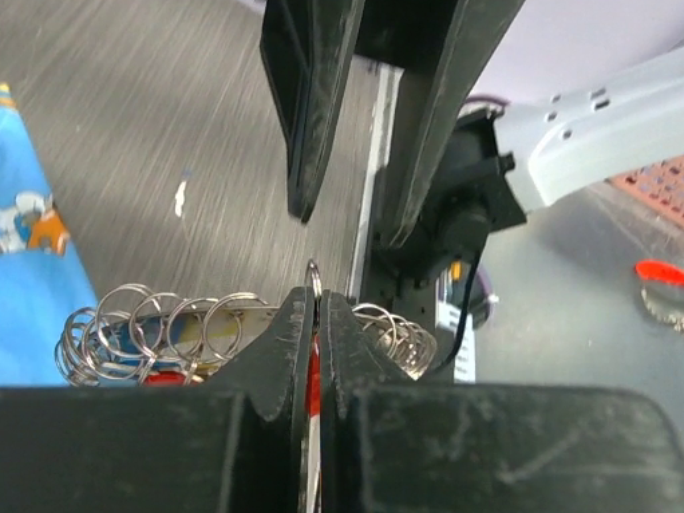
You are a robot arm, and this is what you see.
[request] The spot at pixel (487, 35): less than 6.8cm from camera?
A: No
B: Yes
[reply] A
[request] Along the viewing direction, how far away is the spot at pixel (533, 145)?
A: 18.1cm
B: 33.9cm
[reply] B
[request] Work out how far the spot at pixel (64, 212) is from the camera's viewpoint.
A: 16.0cm
B: 76.0cm
C: 34.9cm
[reply] C
[request] which one closer to camera, the spot at pixel (498, 326) or the spot at pixel (572, 10)?
A: the spot at pixel (498, 326)
B: the spot at pixel (572, 10)
[reply] A
[request] In this picture, how far from the camera is the spot at pixel (30, 346)?
A: 15.0cm
B: 28.7cm
C: 54.9cm
D: 7.9cm
[reply] B
[request] The spot at pixel (30, 346) to the spot at pixel (64, 212), how far?
A: 2.5cm
B: 6.4cm
C: 4.0cm
D: 10.3cm
[reply] D
